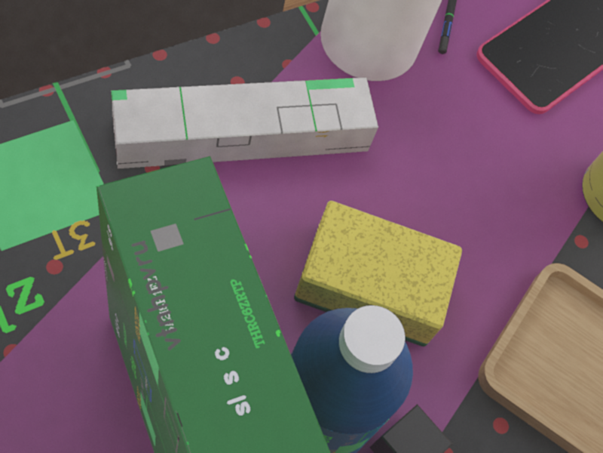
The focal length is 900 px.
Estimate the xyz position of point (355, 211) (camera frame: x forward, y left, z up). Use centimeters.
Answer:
(60.3, -3.6, 1.0)

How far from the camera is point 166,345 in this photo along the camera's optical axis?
0.40m

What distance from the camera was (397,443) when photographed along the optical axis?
1.788 ft

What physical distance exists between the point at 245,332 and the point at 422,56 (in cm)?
38.6

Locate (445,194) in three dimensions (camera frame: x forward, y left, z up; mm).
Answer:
(667, -108, 24)

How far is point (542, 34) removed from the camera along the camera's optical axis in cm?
74.1

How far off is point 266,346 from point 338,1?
1.107 feet

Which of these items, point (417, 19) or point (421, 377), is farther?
point (417, 19)

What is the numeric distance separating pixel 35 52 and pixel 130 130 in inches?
22.09

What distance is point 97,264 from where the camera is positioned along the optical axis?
0.60 m

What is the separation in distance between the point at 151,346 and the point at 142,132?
0.25 meters

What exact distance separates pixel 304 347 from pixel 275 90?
0.24 metres

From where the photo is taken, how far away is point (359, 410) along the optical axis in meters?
0.46

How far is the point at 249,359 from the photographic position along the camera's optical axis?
400mm

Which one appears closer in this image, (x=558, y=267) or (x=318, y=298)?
(x=318, y=298)

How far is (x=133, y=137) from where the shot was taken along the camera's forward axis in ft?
1.99

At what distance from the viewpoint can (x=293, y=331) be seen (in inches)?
23.66

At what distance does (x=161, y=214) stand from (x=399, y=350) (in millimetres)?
131

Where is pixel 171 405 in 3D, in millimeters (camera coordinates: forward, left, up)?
(387, 56, -77)

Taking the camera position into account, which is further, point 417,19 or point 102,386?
point 417,19

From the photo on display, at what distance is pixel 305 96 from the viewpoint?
2.113ft
